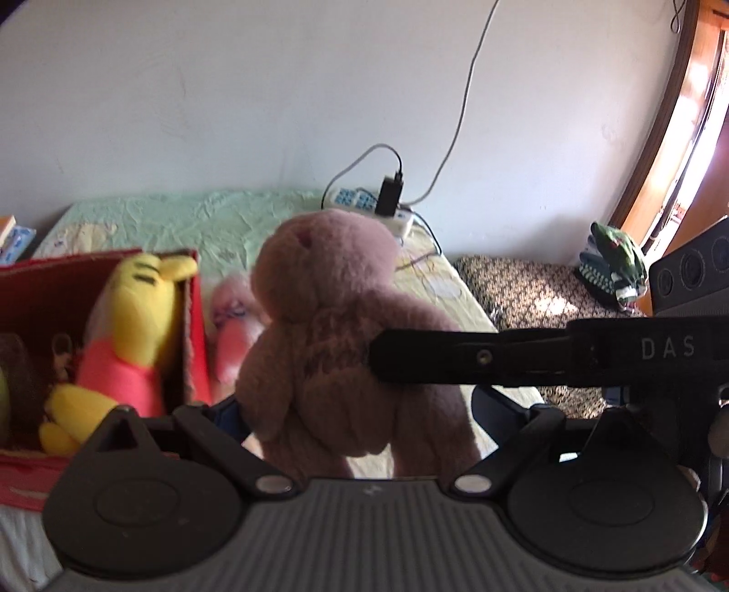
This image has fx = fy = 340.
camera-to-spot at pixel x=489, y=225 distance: 0.945 m
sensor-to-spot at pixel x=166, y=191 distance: 0.585 m
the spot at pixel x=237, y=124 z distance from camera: 0.557 m
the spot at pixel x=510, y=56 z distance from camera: 0.605 m
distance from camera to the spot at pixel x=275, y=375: 0.118 m
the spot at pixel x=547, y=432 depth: 0.079 m
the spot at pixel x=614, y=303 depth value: 0.929 m
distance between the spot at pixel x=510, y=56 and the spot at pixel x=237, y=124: 0.640 m
